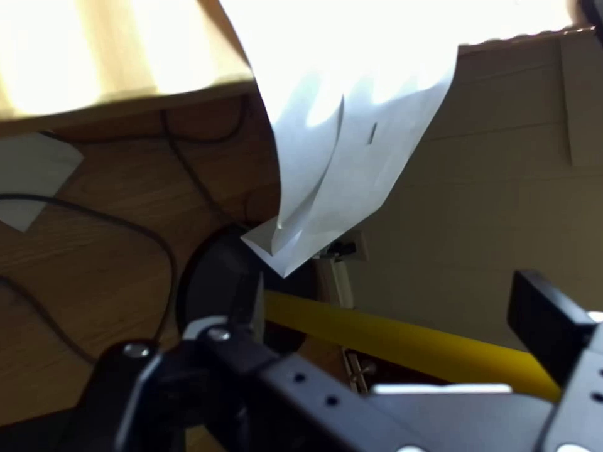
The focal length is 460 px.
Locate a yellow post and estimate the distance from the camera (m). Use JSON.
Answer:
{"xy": [412, 336], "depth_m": 0.710}

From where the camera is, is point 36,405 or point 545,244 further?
point 545,244

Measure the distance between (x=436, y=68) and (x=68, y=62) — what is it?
13.8cm

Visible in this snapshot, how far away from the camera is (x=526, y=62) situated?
74.1cm

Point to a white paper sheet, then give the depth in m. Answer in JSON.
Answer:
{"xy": [349, 137], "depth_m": 0.166}

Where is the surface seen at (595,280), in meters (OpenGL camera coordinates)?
(0.489, -0.092, -0.767)

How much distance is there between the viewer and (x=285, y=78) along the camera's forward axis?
13.3 centimetres

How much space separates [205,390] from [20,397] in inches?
29.66

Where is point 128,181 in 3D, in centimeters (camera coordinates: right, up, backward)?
(-30.3, 7.8, -81.0)

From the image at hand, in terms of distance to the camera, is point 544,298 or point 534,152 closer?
point 544,298

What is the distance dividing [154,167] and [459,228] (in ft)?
1.963

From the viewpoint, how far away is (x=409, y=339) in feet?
2.337

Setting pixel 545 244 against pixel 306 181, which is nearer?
pixel 306 181

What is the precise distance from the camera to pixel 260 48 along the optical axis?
0.126 meters

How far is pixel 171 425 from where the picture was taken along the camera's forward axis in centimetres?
11.2

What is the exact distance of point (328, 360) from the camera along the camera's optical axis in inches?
48.10

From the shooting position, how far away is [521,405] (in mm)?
91

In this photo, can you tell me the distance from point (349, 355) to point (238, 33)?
1.210 m

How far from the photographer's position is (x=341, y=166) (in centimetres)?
17.6
